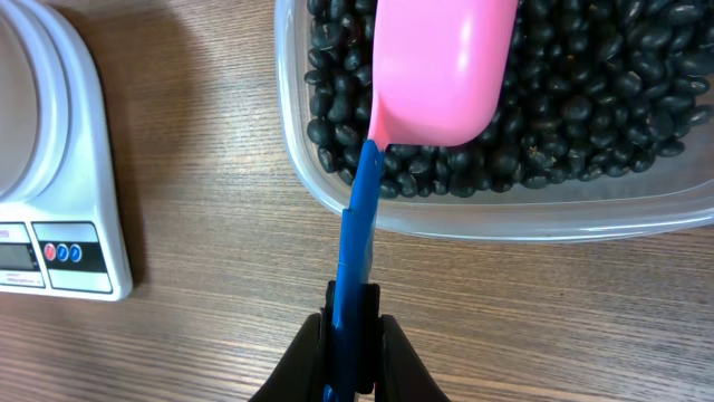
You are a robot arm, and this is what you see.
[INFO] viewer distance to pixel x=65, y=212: 0.254m
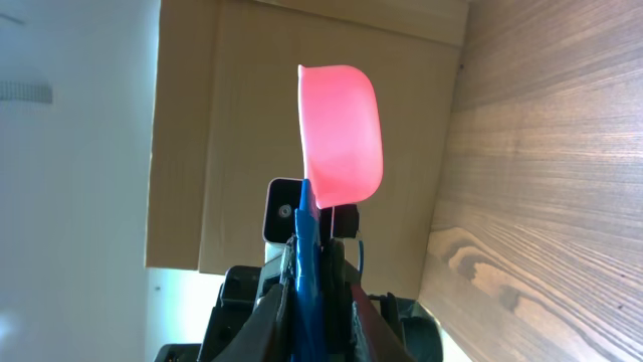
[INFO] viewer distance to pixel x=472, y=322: 0.659m
